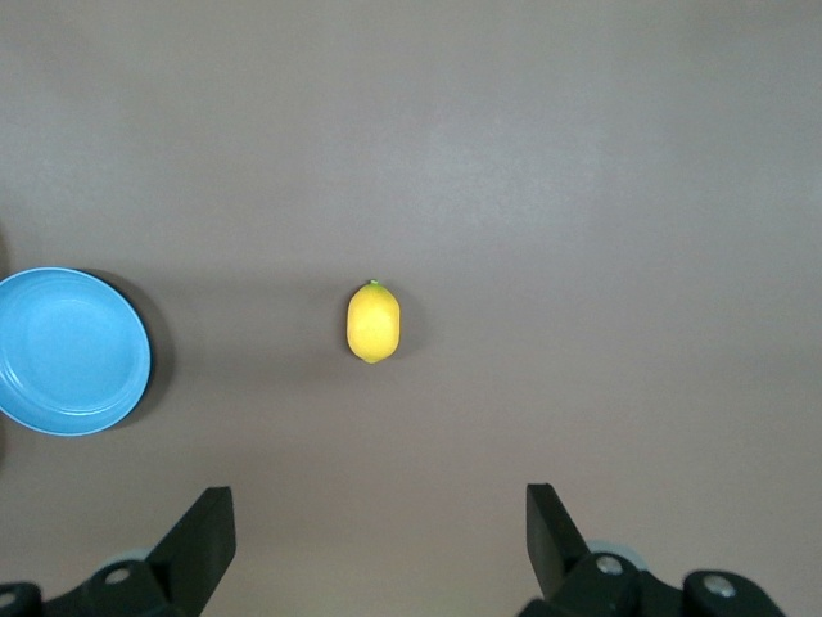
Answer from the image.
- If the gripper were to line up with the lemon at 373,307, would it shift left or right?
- Left.
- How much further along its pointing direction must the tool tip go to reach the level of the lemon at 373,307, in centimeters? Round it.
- About 37 centimeters.
